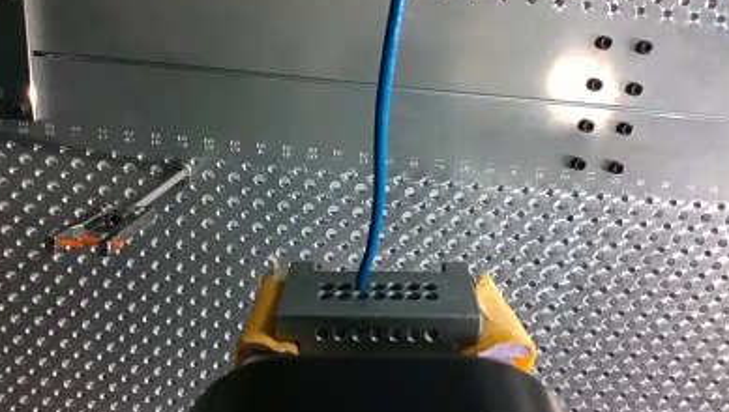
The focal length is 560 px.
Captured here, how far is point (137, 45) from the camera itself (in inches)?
16.41

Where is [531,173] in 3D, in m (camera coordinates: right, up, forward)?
(0.131, 0.026, 0.444)

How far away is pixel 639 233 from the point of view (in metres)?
0.458

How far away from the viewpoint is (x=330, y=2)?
16.06 inches

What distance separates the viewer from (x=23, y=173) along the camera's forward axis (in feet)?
1.458

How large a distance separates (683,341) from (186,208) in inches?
17.15

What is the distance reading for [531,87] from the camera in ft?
1.392

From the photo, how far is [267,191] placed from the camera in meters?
0.448

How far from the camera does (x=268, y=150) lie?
43.9 centimetres

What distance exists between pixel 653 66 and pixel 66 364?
1.768 ft

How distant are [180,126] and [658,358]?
1.464ft

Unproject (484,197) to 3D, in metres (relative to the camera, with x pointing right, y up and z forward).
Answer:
(0.097, 0.007, 0.454)

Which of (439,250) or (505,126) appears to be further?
(439,250)

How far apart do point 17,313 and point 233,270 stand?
18.7 cm

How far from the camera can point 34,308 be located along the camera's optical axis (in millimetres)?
478

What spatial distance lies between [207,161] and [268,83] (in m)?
0.079

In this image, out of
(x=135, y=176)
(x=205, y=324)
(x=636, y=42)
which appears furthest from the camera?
(x=205, y=324)

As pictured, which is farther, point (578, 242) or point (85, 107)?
point (578, 242)

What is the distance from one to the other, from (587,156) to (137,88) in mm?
346

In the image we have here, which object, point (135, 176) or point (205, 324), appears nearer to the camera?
point (135, 176)

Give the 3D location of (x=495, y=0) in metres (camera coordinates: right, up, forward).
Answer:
(0.094, 0.147, 0.407)

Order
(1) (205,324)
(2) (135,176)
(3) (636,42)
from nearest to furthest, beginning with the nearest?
(3) (636,42) < (2) (135,176) < (1) (205,324)

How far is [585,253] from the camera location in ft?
1.520
